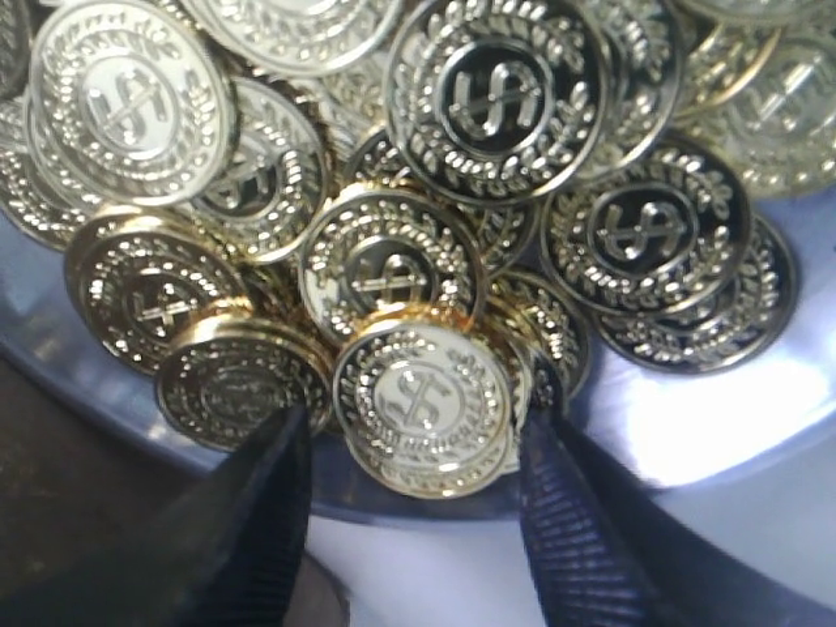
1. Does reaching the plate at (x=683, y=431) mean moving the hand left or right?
right
